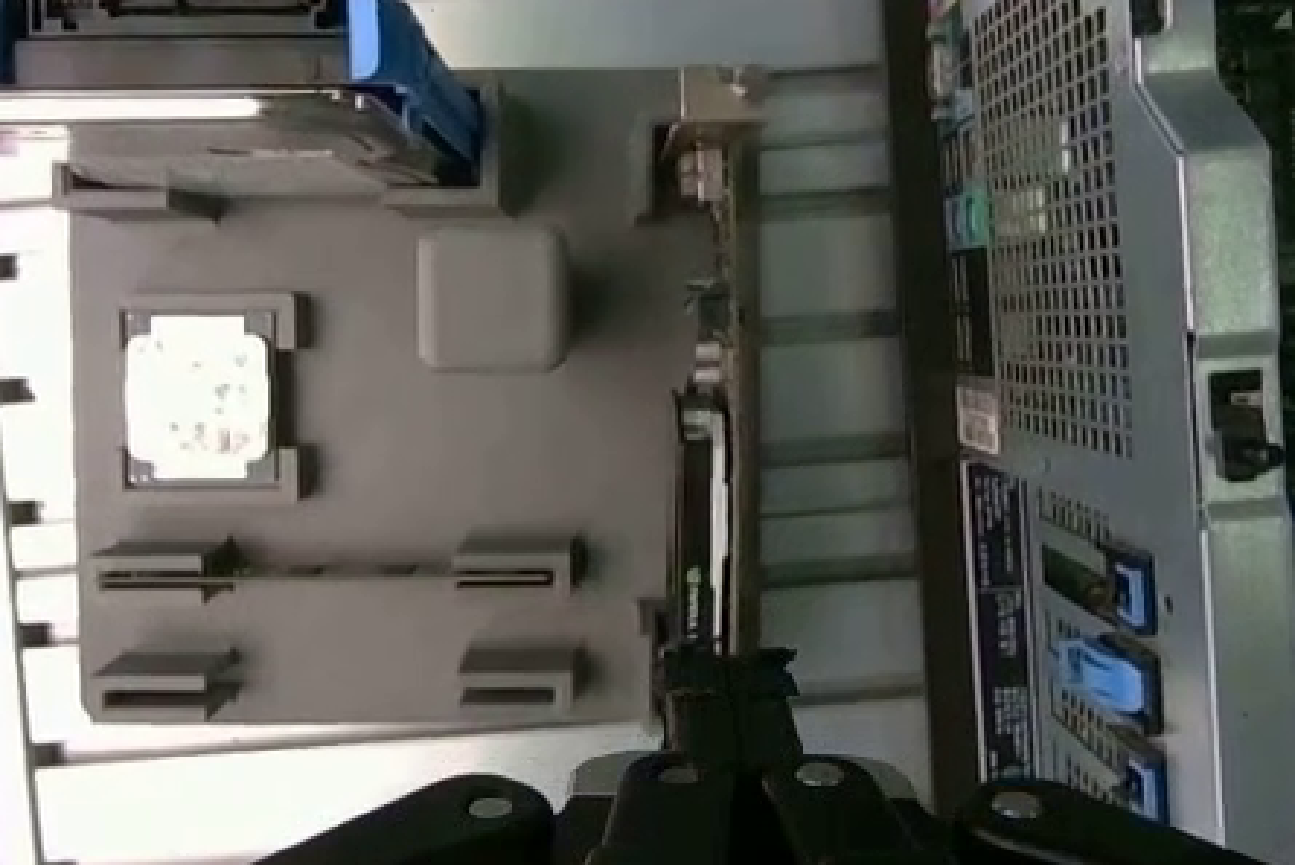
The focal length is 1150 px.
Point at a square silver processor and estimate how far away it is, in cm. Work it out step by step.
Position in the image: (202, 368)
Edge pixels: (197, 317), (202, 483)
Span in pixels = sqrt((202 - 197)^2 + (483 - 317)^2) = 166 px
Actual span: about 5.1 cm
Depth = focal length * actual span / span in pixels = 1150 * 5.1 / 166 = 35.3 cm
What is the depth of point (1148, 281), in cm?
21.8
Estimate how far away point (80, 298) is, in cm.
36.0
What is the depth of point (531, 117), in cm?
36.1
